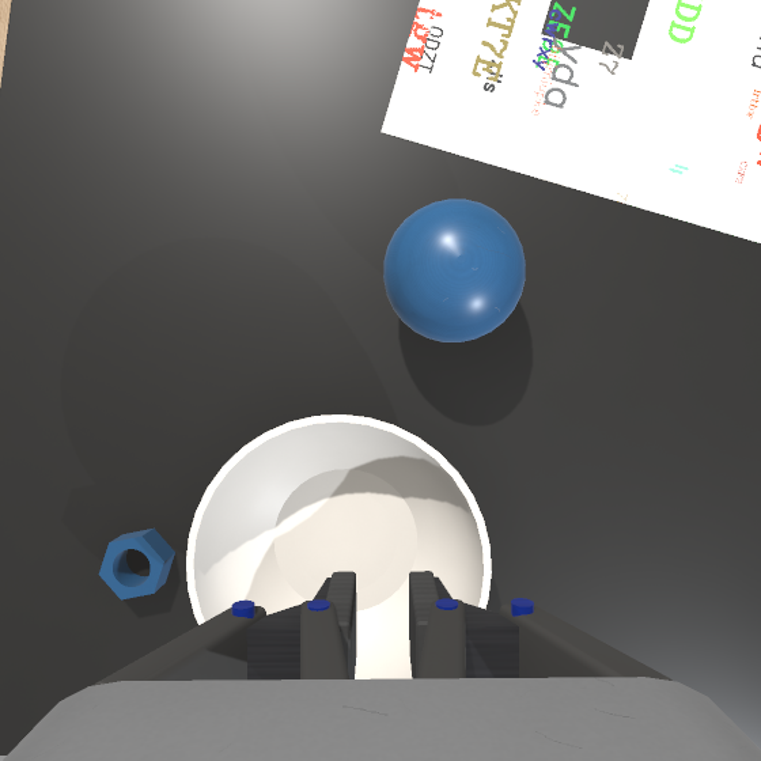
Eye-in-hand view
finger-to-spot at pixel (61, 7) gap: 29.7 centimetres
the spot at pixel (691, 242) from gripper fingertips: 21.9 centimetres
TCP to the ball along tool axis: 7.2 centimetres
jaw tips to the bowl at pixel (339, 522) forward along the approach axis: 12.5 centimetres
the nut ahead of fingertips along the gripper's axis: 12.4 centimetres
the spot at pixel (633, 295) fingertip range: 19.2 centimetres
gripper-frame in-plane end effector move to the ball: Right: 2.6 centimetres, up: 9.3 centimetres
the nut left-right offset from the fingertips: Left: 11.6 centimetres
